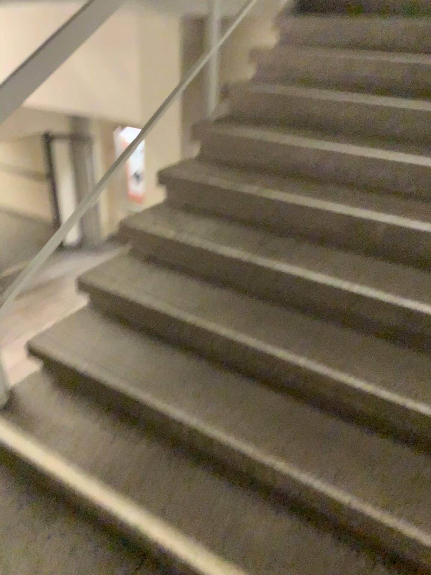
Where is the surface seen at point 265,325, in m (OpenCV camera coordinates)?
(0.18, 0.16, 1.71)

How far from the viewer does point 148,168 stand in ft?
12.2

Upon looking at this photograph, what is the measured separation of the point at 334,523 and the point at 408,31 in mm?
2329

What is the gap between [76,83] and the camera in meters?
4.24

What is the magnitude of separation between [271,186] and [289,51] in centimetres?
98

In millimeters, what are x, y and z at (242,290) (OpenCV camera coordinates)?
(109, 33, 1849)

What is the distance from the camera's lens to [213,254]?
6.32ft

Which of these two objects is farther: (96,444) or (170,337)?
(170,337)

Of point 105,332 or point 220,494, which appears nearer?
point 220,494

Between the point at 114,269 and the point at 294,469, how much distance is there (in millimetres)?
1122

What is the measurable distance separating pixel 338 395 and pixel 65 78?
3.95 meters

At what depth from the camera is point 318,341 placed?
5.46ft

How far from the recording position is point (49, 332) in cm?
191

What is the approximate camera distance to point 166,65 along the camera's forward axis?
3438 mm

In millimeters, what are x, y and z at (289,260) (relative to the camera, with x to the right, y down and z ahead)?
(289, -80, 1825)

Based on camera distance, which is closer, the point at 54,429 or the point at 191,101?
the point at 54,429

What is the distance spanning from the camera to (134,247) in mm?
2102

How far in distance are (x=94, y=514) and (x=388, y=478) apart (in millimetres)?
891

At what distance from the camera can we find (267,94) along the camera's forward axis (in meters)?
2.45

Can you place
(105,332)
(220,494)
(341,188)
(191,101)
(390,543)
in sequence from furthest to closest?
(191,101) → (341,188) → (105,332) → (220,494) → (390,543)

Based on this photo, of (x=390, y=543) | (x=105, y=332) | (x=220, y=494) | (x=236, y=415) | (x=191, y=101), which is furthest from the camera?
(x=191, y=101)

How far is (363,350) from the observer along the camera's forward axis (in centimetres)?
162

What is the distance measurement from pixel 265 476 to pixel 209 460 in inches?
7.2
